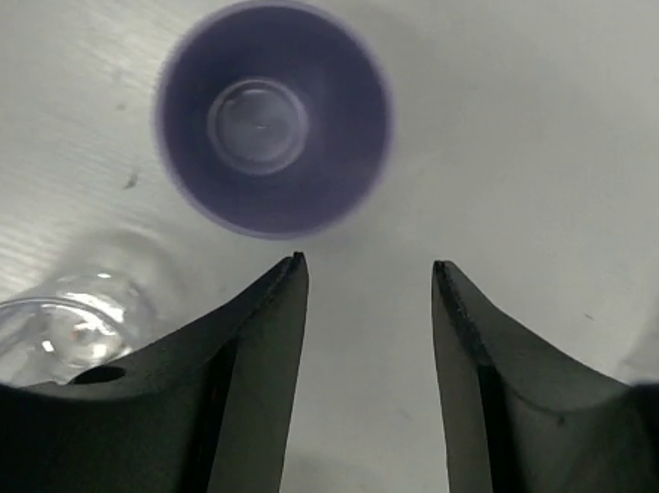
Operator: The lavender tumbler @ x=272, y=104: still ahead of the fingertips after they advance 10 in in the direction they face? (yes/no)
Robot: No.
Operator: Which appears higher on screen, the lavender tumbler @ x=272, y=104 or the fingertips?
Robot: The lavender tumbler @ x=272, y=104.
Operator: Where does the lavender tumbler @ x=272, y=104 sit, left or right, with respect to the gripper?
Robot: Left.
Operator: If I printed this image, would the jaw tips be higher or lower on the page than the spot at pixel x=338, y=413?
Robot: Higher.
